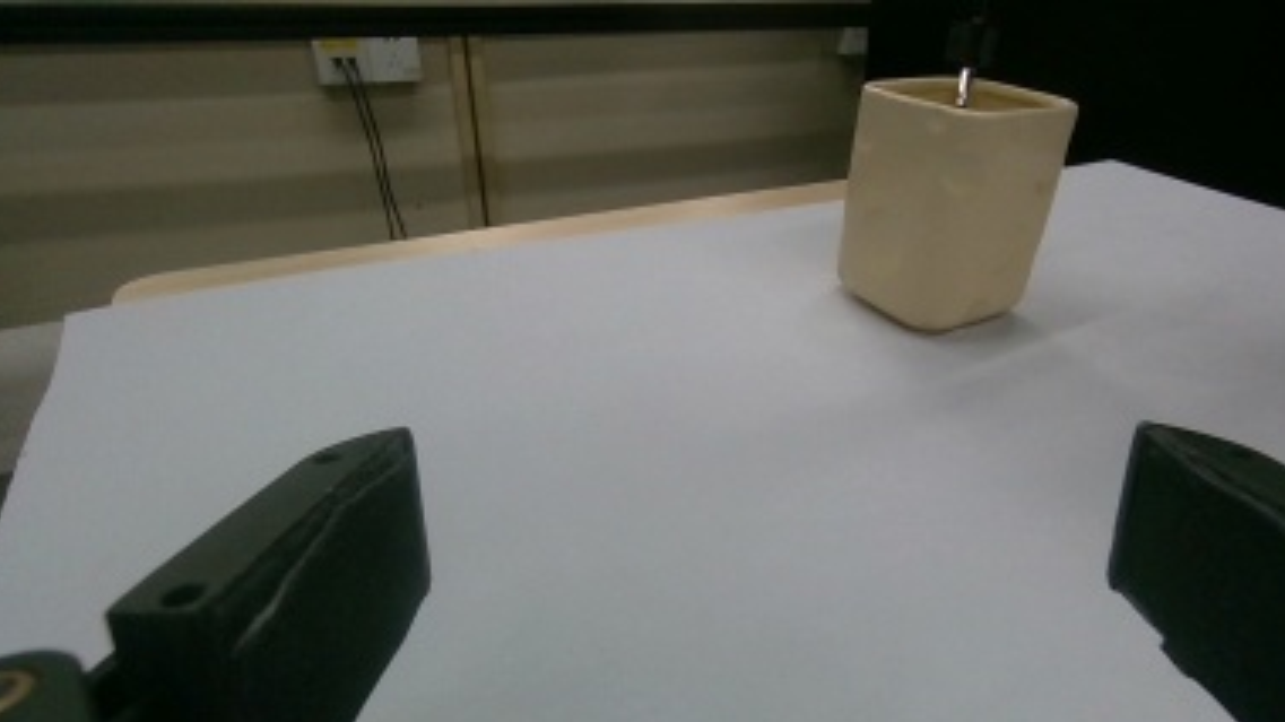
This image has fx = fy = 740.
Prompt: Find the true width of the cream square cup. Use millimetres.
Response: 96 mm

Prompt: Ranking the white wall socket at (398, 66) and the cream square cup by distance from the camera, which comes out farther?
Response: the white wall socket

